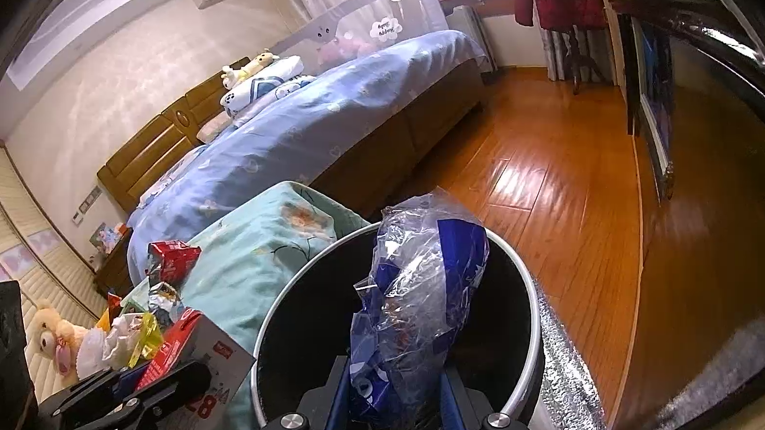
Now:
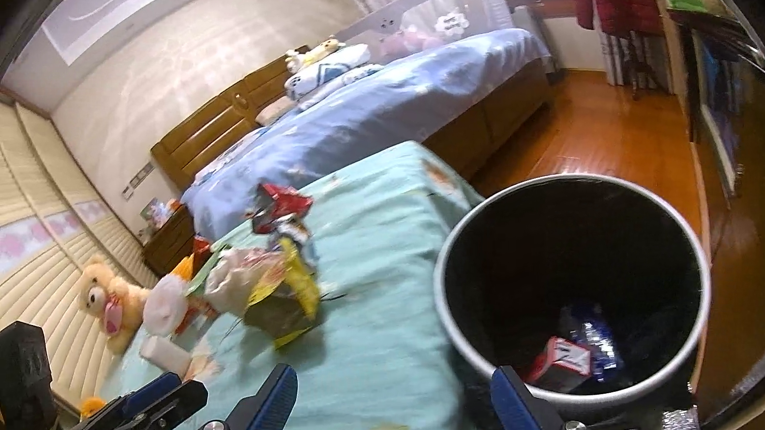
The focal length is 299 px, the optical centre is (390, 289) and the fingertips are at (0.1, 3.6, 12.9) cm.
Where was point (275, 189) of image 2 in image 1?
[163, 246]
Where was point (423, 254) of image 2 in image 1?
[245, 323]
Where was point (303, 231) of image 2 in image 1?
[171, 296]
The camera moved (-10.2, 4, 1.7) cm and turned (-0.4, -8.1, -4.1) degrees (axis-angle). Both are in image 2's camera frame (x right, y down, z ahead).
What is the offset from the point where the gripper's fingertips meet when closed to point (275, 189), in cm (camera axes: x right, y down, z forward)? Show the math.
In image 1: (163, 246)
Lens distortion: too large to triangulate
Estimated depth ~ 30.9 cm
Right of the camera ~ -13.2 cm
Down from the camera ~ -11.3 cm
Offset = (right, down, depth) - fingertips = (-13.2, -11.3, 30.9) - (0.1, 3.6, 12.9) = (-13.3, -14.9, 18.0) cm
If I closed now, would that point be between the fingertips? no
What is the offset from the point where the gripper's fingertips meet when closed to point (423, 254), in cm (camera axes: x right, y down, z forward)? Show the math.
In image 1: (245, 323)
Lens distortion: too large to triangulate
Estimated depth ~ 20.1 cm
Right of the camera = (x - centre x) * depth / focal length = (423 - 390) * 20.1 / 299 = 2.2 cm
Down from the camera = (y - centre y) * depth / focal length = (254 - 289) * 20.1 / 299 = -2.4 cm
Offset = (right, down, depth) - fingertips = (2.2, -2.4, 20.1) - (0.1, 3.6, 12.9) = (2.1, -6.0, 7.2) cm
If I closed now, would that point be between the fingertips? no
